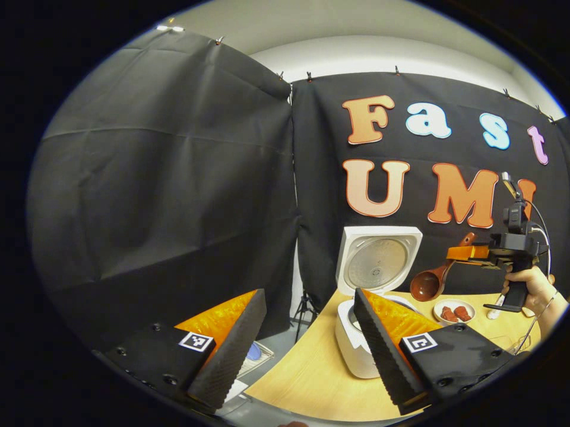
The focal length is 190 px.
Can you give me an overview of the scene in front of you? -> A white rice cooker with its lid raised stands on a light wooden table, with a small bowl of reddish-brown food nearby. On the right, a person's hand holds a second gripper device next to a brown ladle. Black curtains hang behind, with large colourful letters fixed to them.
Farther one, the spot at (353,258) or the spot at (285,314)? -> spot at (285,314)
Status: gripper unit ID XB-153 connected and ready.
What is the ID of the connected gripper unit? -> XB-153
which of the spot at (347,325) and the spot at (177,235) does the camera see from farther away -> spot at (177,235)
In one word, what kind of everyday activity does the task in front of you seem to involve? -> Cooking
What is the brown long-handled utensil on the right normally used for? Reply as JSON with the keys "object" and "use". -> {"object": "ladle", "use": "scooping and serving food or liquid"}
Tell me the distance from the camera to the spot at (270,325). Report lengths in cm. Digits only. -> 105.9
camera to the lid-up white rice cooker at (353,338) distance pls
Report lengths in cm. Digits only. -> 32.3
